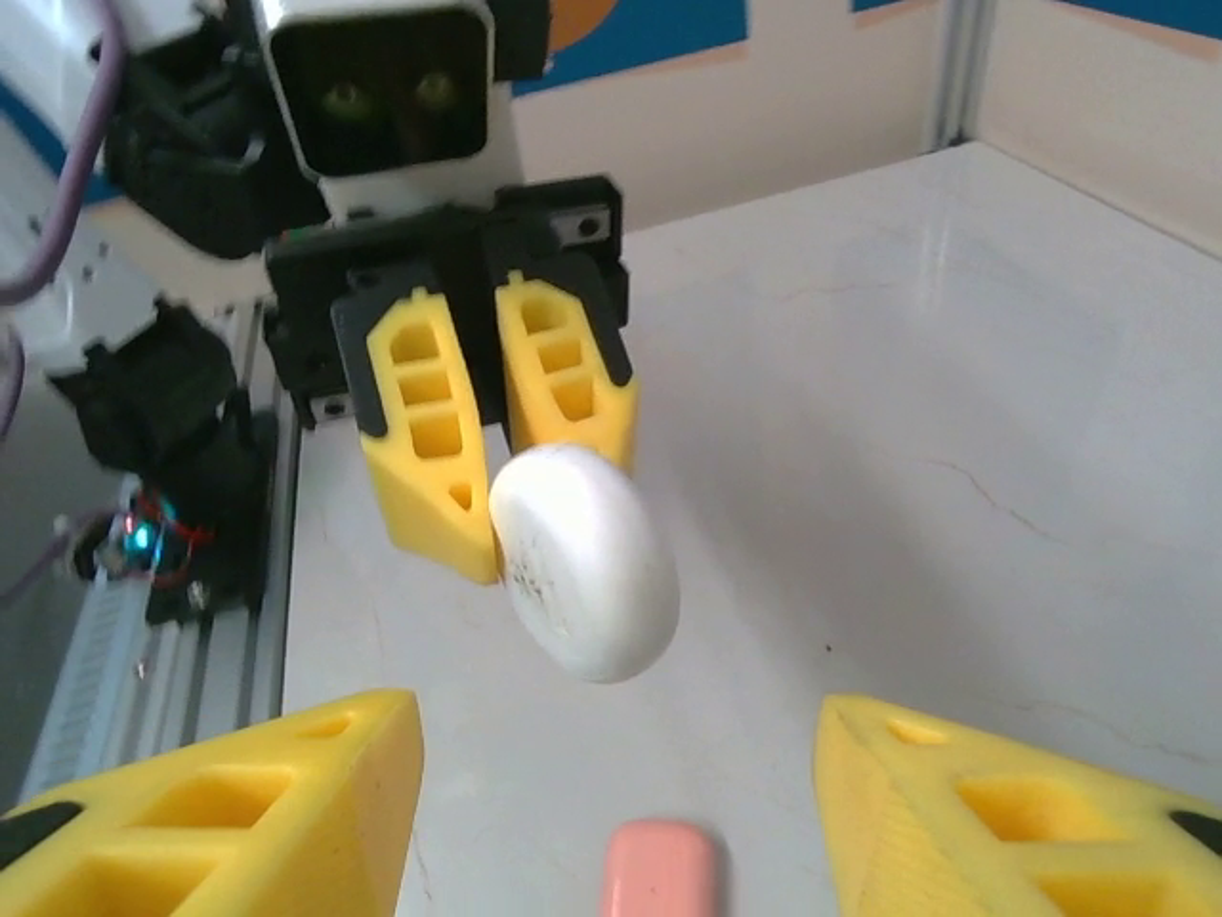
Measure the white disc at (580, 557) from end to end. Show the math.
True size ≈ 4.6 cm
Edges: (523, 454), (643, 671)
Size in the image = sqrt((643 - 523)^2 + (671 - 454)^2) = 248 px
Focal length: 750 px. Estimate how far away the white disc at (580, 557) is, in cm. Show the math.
Distance = focal length * true size / size in the image = 750 * 4.6 / 248 = 13.9 cm
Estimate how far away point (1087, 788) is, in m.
0.07
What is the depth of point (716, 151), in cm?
78.3
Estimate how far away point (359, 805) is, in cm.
7.4
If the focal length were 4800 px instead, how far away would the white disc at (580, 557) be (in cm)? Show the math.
Distance = focal length * true size / size in the image = 4800 * 4.6 / 248 = 89.0 cm
